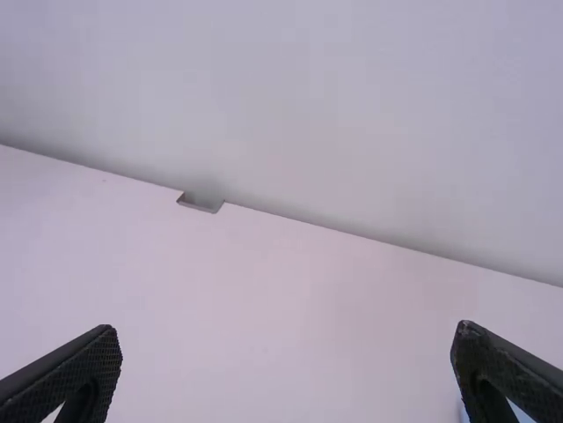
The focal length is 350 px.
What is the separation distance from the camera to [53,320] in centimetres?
34.0

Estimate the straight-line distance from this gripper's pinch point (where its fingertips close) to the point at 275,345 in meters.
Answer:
0.27

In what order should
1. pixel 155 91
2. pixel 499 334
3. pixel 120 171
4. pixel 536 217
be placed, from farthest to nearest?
pixel 120 171 > pixel 155 91 > pixel 536 217 > pixel 499 334

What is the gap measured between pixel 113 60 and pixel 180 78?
0.10 meters

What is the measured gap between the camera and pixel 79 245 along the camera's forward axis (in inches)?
16.49

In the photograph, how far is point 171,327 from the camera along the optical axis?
0.35m

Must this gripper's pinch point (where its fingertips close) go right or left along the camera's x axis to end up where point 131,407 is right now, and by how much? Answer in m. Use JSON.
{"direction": "left", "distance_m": 0.127}

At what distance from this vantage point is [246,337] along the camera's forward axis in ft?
1.14

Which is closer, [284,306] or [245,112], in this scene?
[284,306]

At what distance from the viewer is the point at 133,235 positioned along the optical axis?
1.449 ft

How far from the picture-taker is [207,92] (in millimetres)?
443

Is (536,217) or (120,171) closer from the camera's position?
(536,217)

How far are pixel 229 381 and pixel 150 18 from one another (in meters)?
0.41

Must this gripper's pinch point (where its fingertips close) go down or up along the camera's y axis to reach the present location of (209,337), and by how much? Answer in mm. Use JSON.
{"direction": "down", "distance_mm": 86}

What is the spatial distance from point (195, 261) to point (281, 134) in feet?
0.64

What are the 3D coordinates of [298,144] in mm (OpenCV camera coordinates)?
(21, -92, 450)

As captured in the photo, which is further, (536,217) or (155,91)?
(155,91)

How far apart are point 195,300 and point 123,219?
171 millimetres

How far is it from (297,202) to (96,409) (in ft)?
1.42

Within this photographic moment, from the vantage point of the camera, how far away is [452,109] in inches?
14.68

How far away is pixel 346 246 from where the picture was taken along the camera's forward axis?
0.47m

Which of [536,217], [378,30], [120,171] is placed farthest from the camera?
[120,171]

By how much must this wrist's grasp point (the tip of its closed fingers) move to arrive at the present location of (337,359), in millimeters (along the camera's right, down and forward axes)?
(53, 107, 244)

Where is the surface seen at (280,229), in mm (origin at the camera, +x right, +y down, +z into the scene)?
(-3, 19, 480)

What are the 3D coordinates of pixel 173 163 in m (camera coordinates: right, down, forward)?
(-0.167, -0.080, 0.527)

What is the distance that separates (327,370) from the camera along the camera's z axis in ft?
1.08
